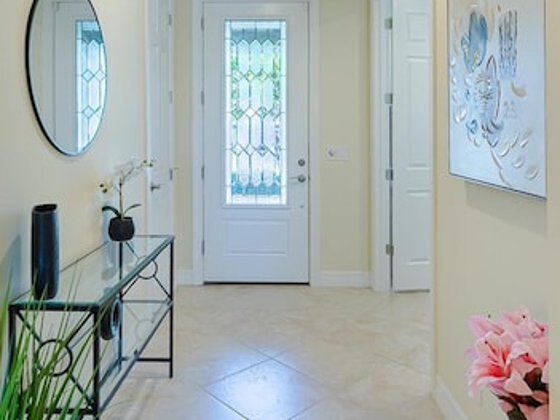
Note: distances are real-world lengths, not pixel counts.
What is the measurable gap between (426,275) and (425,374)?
4.95 ft

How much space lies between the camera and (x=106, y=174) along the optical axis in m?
2.42

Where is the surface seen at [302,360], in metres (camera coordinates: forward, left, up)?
(2.83, -0.12, -0.82)

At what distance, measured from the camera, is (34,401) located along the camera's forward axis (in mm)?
1142

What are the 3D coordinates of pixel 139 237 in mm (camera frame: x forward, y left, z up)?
(2719, 771, -146)

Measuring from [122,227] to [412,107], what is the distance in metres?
2.65

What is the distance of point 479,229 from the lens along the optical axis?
191 cm

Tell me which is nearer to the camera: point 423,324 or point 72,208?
point 72,208

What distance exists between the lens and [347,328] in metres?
3.35

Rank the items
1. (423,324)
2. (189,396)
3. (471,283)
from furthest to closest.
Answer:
(423,324), (189,396), (471,283)

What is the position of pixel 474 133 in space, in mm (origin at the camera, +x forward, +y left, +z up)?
(1852, -694, 278)

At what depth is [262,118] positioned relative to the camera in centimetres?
415

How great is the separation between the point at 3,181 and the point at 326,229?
3.02 meters

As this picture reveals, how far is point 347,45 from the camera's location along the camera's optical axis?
4105mm

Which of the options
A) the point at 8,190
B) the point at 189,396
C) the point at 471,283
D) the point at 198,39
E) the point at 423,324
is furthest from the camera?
the point at 198,39

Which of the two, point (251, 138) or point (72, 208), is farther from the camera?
point (251, 138)

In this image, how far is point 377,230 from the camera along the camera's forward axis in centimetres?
411

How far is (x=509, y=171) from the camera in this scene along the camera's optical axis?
1584 mm

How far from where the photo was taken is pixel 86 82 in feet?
6.94

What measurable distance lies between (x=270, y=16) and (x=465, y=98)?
8.31ft

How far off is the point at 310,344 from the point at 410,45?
7.92 feet

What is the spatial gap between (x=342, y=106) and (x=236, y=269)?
1.62 meters
